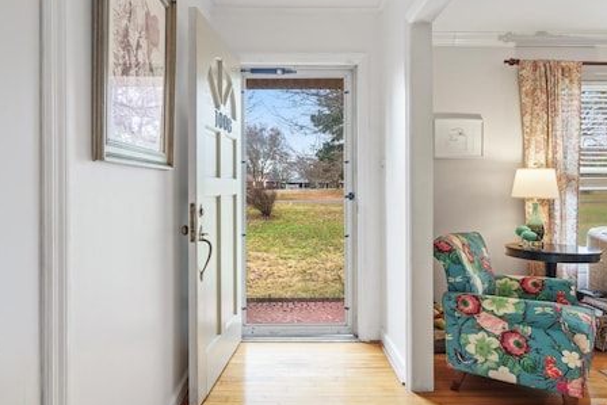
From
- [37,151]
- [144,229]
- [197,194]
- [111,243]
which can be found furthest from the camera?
[197,194]

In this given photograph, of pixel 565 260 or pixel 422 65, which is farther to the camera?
pixel 565 260

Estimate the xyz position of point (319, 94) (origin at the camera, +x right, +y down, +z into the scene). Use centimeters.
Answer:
(12, -84, 350)

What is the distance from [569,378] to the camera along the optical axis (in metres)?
2.16

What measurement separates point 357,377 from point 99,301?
1.77 metres

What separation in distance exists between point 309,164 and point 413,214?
3.93 ft

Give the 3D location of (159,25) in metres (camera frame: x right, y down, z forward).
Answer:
(-0.60, -0.74, 1.87)

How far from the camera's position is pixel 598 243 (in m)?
3.55

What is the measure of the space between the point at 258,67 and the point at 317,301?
73.6 inches

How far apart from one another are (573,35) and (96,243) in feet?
13.3

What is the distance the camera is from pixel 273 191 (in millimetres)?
3506

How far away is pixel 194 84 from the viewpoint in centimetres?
222

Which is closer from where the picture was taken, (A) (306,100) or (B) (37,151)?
(B) (37,151)

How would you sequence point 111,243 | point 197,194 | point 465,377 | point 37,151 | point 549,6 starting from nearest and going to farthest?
point 37,151, point 111,243, point 197,194, point 465,377, point 549,6

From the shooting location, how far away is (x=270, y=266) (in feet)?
11.7

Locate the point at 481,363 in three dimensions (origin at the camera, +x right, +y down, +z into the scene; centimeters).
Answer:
(90, 82, 236)

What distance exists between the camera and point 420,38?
251 centimetres

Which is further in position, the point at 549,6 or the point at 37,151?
the point at 549,6

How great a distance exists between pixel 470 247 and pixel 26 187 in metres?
2.38

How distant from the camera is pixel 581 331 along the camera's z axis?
2142 mm

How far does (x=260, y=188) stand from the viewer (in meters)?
3.50

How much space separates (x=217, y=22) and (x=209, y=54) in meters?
0.99

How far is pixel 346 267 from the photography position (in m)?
3.58
